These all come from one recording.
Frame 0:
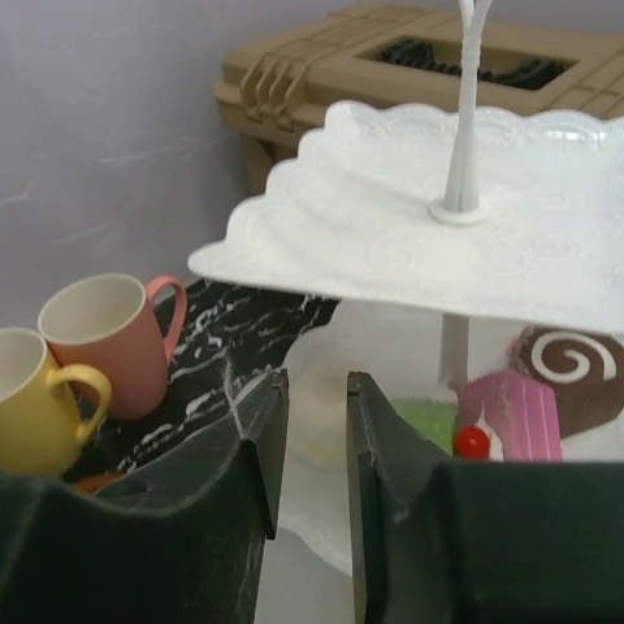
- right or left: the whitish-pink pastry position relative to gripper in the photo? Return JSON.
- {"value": "right"}
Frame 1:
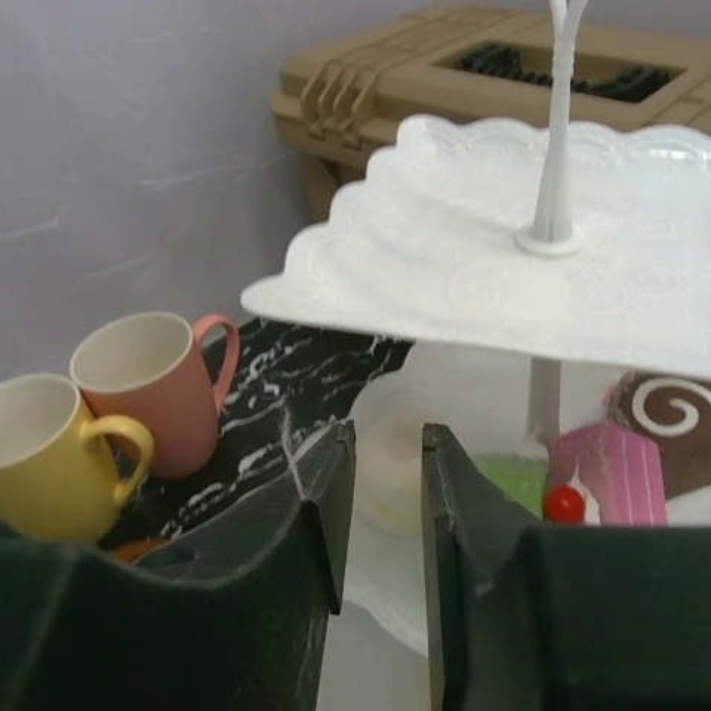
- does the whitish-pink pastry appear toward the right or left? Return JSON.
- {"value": "right"}
